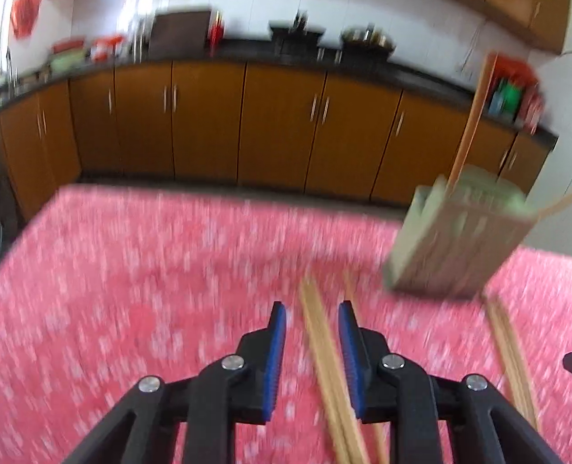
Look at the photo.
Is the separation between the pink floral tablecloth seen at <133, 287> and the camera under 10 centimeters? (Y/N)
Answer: N
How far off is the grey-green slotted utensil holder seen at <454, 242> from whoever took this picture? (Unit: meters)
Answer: around 0.232 meters
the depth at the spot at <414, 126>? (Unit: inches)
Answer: around 49.7 inches
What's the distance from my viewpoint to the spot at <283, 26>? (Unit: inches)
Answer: around 45.2 inches
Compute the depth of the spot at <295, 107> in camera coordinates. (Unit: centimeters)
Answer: around 126.3 centimeters
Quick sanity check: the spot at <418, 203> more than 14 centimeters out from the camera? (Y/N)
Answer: Y
